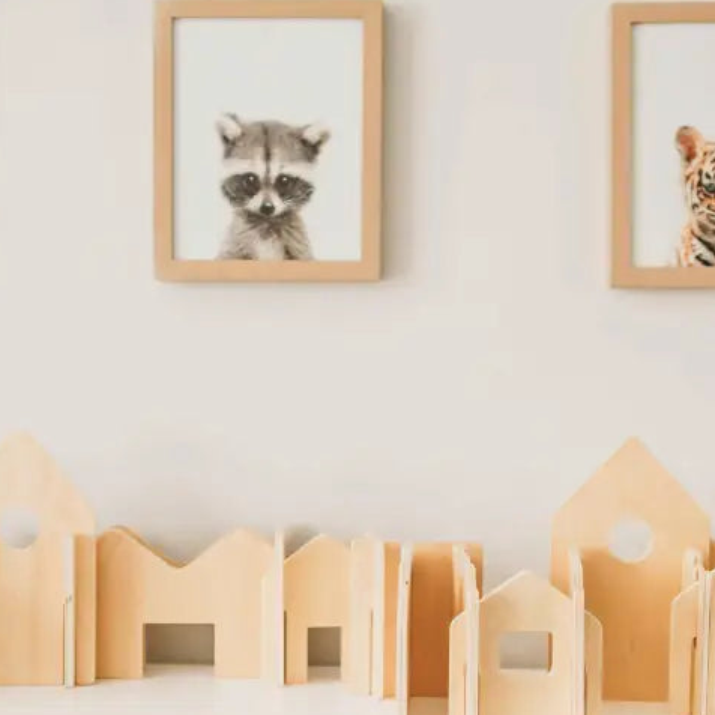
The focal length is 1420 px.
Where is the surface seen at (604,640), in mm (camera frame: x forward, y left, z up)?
(1450, -247, -284)

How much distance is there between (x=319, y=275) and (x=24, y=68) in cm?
40

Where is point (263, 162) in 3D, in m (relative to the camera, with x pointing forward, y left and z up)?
(1.57, 0.10, 0.21)

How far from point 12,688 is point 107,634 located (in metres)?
0.11

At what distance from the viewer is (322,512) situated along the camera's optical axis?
1600 mm

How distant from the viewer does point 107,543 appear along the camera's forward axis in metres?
1.46

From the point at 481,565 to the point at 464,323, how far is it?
272mm

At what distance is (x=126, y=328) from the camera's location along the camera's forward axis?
5.21 ft

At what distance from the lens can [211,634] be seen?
159 cm

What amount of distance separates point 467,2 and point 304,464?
0.54m

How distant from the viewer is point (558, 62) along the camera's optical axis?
62.6 inches

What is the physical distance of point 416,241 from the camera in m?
1.59

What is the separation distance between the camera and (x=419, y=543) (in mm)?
1589

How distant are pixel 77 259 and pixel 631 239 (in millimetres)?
614

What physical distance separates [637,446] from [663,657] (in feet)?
0.69

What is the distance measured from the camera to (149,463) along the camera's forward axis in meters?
1.59

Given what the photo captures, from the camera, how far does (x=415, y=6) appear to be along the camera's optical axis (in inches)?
62.2

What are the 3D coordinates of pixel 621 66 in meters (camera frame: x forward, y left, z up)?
(1.57, -0.28, 0.32)
